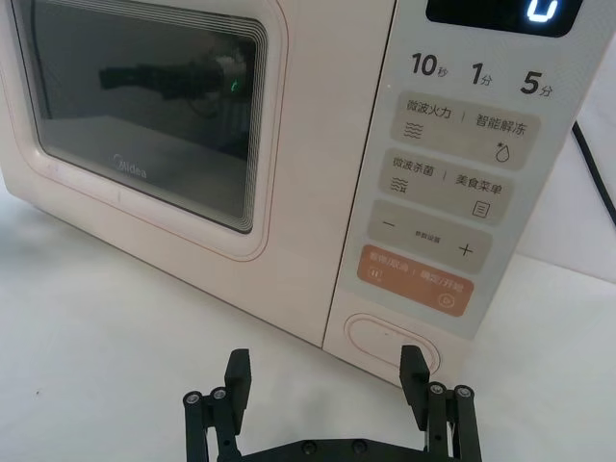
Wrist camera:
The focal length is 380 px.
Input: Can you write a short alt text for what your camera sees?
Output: A pale pink microwave with a control panel stands on a white surface in front of a black gripper.
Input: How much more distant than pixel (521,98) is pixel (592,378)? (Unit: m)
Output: 0.131 metres
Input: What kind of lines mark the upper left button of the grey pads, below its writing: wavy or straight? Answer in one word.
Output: Wavy
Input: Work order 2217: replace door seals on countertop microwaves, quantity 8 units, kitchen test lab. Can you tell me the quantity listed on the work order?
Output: 8 units
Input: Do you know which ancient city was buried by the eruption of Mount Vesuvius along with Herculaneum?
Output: Pompeii
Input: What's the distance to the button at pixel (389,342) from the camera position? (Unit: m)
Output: 0.220 metres
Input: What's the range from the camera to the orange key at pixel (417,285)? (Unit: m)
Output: 0.197 metres
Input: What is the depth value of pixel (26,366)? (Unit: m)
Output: 0.223 metres
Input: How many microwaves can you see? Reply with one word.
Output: One
